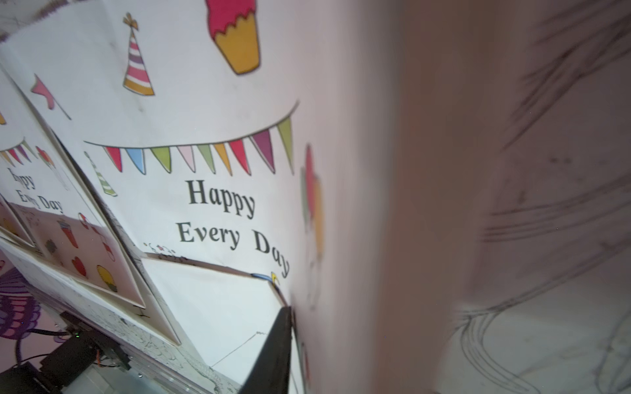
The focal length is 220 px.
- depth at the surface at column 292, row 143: 8.1 cm
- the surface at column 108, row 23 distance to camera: 8.8 cm
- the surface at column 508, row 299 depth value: 7.8 cm
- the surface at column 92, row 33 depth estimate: 9.4 cm
